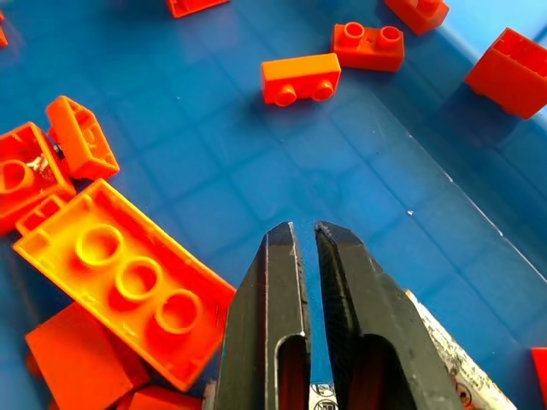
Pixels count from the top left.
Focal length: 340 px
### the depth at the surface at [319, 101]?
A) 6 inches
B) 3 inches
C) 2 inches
A)

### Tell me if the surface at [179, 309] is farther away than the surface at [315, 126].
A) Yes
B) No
B)

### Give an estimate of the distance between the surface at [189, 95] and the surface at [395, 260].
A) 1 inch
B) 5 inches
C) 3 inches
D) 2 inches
B)

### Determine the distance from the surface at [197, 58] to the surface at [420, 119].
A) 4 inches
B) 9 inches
A)

